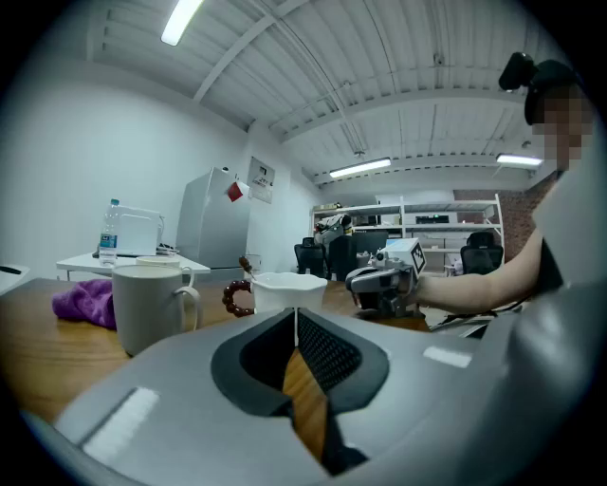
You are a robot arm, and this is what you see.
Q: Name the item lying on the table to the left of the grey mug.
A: A purple cloth
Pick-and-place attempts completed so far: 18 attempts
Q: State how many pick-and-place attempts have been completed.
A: 18 attempts
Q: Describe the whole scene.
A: A wooden table in a white-walled room holds a grey mug, a white bowl-like container, a string of dark beads and a purple cloth. A person in a dark cap reaches in from the right with a gripper-like device in hand. Behind are a fridge, a small white table with a water bottle, metal shelves and office chairs under a ceiling with strip lights.
Q: What is the depth value of the bowl at (284, 290)? Spell it out.
A: Eight inches.
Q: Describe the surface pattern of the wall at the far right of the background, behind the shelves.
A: Reddish-brown brick pattern
Q: I'd like the distance from the camera to the point at (420, 324). Spell it out.
A: Nine inches.
Q: Tell which is farther away: the point at (199, 225) or the point at (231, 277).
A: The point at (231, 277).
